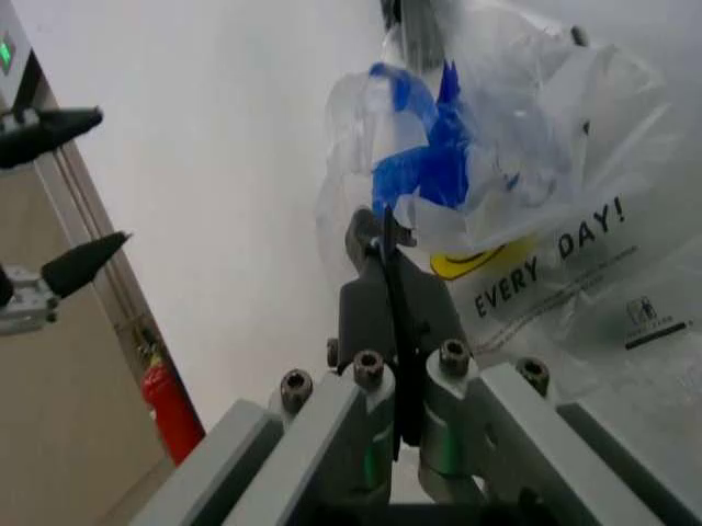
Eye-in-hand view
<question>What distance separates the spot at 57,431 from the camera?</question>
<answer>~1560 millimetres</answer>
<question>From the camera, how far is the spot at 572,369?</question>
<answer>~357 millimetres</answer>
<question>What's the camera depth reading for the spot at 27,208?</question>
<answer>~1655 millimetres</answer>
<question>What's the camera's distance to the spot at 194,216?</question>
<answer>~675 millimetres</answer>
